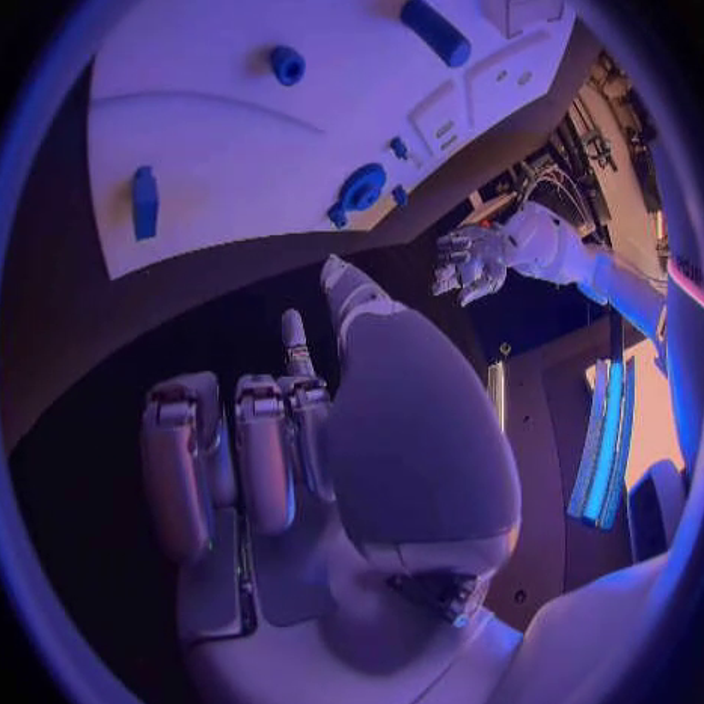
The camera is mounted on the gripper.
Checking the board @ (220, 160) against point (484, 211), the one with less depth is the board @ (220, 160).
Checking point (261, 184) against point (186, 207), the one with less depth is point (186, 207).
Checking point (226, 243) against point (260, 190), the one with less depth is point (260, 190).
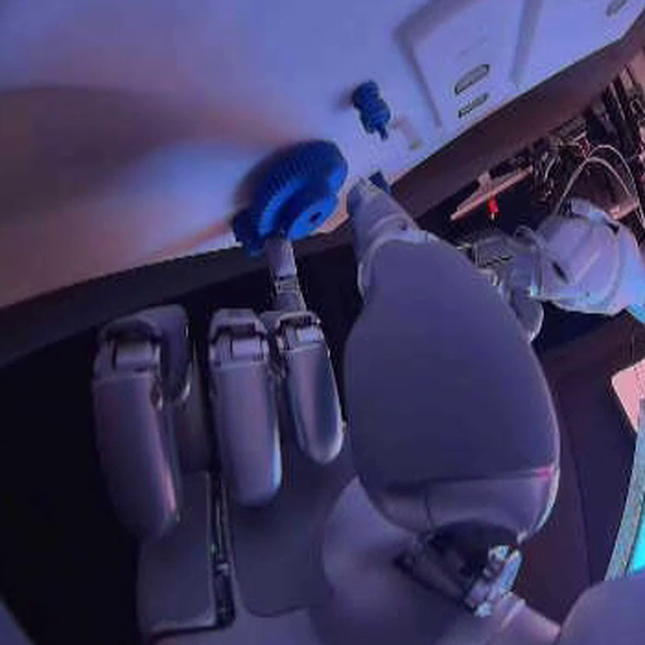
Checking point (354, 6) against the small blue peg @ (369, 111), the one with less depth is point (354, 6).
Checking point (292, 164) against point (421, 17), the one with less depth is point (421, 17).
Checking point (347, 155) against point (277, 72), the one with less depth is point (277, 72).
